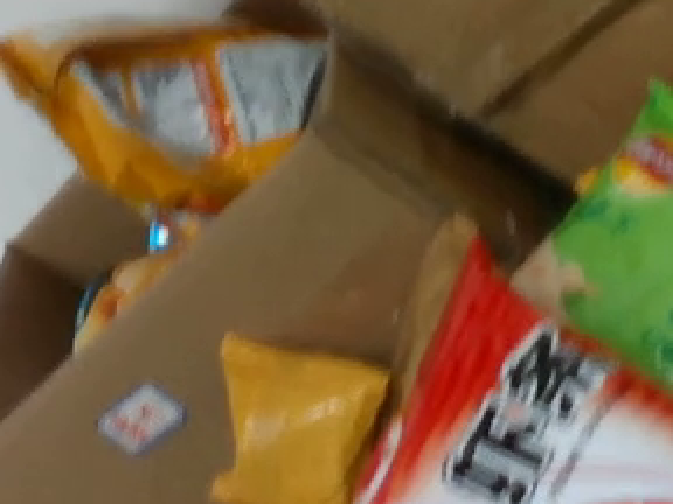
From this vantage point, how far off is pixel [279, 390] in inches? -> ~21.0 in
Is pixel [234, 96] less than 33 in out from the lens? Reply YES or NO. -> YES
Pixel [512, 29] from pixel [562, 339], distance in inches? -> ~5.5 in
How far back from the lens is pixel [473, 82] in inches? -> ~20.1 in
